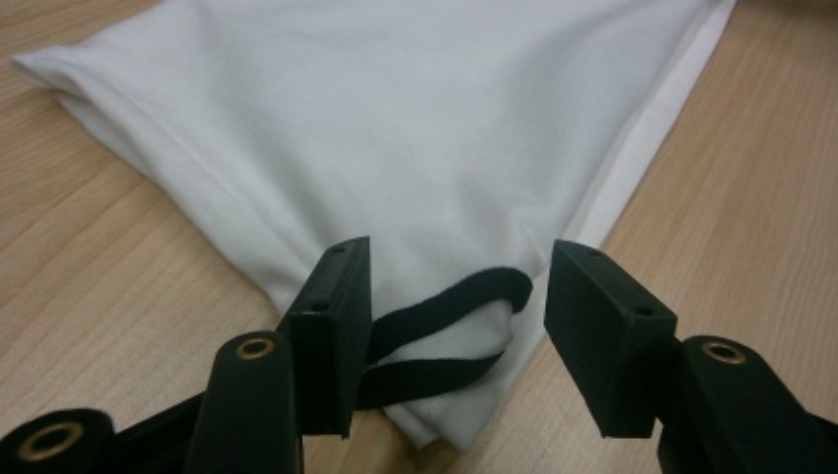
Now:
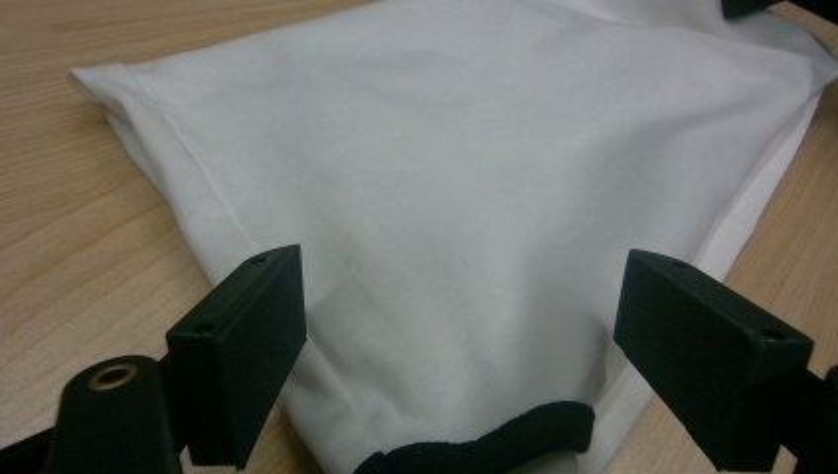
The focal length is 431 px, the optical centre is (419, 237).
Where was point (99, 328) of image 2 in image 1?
[115, 296]
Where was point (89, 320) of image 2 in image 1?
[104, 291]
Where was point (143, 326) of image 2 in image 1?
[151, 291]
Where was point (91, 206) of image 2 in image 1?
[78, 194]
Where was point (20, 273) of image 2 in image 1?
[32, 262]
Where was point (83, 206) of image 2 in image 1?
[70, 195]
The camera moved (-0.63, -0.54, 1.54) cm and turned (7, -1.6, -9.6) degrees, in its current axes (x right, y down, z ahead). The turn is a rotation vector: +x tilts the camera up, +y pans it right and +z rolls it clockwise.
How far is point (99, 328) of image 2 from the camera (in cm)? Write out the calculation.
Same point in image 1: (115, 296)
Lens distortion: small
Without the rotation = (115, 296) rotated by (-7, 1.6, 9.6) degrees = (118, 298)
Shift in y = 298 - 328 = -30 px
Pixels from centre = 298 - 237 = 61 px
Depth = (focal length * move down - pixels from centre * move ahead) / shift = (431 * (-0.54) - 61 * 1.54) / (-30) = (-232.74 - 93.94) / (-30) = -326.68 / (-30) = 10.9 cm
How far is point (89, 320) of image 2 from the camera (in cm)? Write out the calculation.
Same point in image 1: (104, 291)
Lens distortion: small
Without the rotation = (104, 291) rotated by (-7, 1.6, 9.6) degrees = (109, 291)
Shift in y = 291 - 320 = -29 px
Pixels from centre = 291 - 237 = 54 px
Depth = (focal length * move down - pixels from centre * move ahead) / shift = (431 * (-0.54) - 54 * 1.54) / (-29) = (-232.74 - 83.16) / (-29) = -315.9 / (-29) = 10.9 cm
